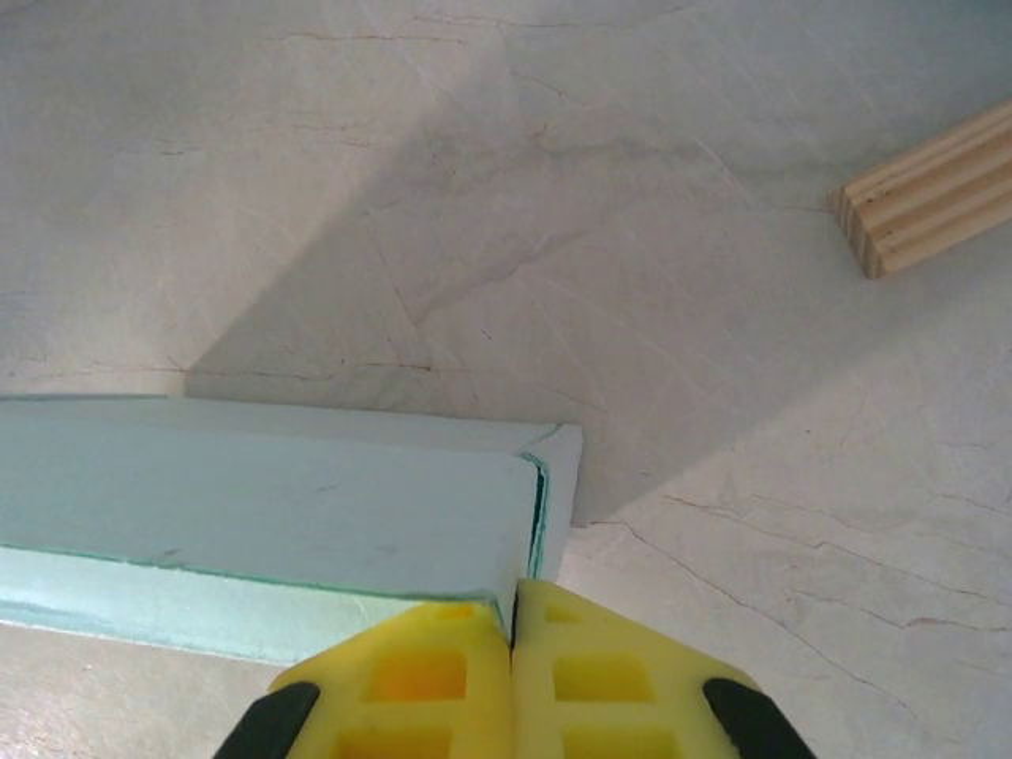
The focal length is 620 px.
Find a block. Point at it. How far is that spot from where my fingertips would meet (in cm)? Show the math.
Where the fingertips would meet: at (508, 616), depth ≈ 9.3 cm
Block: at (933, 190), depth ≈ 17.0 cm
Ahead = object depth − fingertip depth = 17.0 − 9.3 = 7.7 cm
Right of the fingertips ≈ 11.9 cm
Down from the fingertips ≈ -8.8 cm
Total distance = √(ahead² + right² + down²) = √(7.7² + 11.9² + (-8.8)²) = 16.7 cm
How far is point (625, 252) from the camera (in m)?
0.200
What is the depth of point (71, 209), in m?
0.238
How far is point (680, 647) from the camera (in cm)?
7.1
